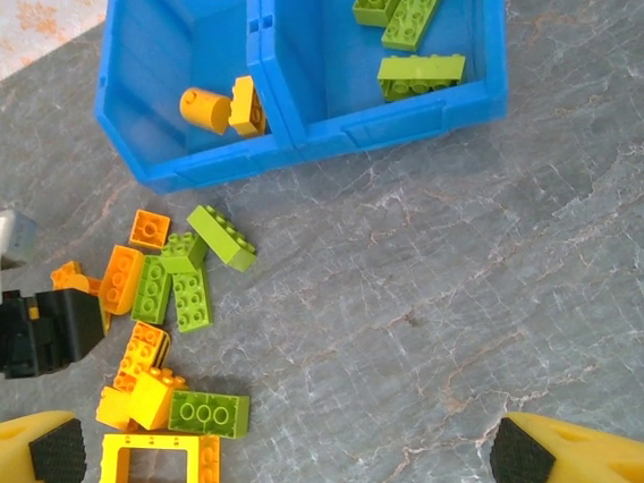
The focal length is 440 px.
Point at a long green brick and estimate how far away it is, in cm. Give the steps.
Location: (153, 288)
Edges: (146, 322), (160, 263)
Size in the image = sqrt((160 - 146)**2 + (322 - 263)**2) = 61 px
True size ~ 5.7 cm
Distance from the camera = focal length * true size / size in the image = 440 * 5.7 / 61 = 41.1 cm
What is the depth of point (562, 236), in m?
0.304
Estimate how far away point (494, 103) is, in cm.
29.5
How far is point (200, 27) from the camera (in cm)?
49.4
